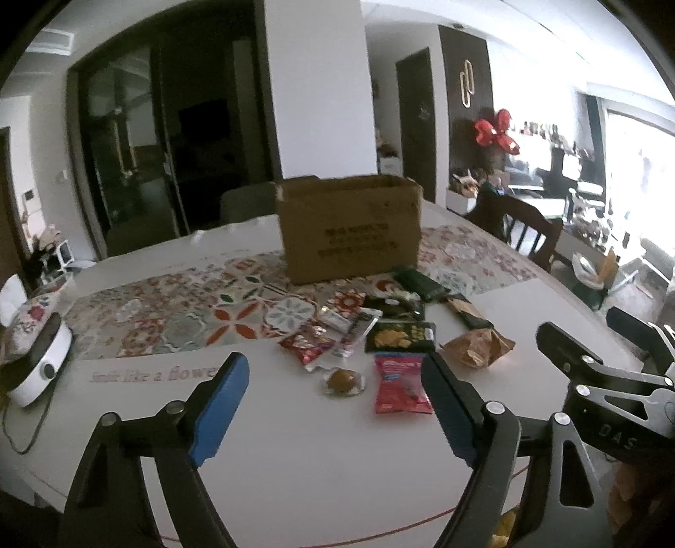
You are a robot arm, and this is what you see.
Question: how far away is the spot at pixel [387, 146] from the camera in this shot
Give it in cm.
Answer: Roughly 352.3 cm from the viewpoint.

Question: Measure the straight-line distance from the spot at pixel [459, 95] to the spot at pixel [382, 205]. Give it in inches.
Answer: I'd say 105.4 in.

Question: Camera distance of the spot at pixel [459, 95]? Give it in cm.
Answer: Approximately 189.8 cm.

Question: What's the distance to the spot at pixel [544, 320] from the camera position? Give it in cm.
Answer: I'd say 30.1 cm.

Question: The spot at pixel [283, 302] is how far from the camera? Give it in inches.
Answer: The depth is 16.1 in.

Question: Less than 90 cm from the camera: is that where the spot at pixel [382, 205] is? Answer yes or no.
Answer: Yes

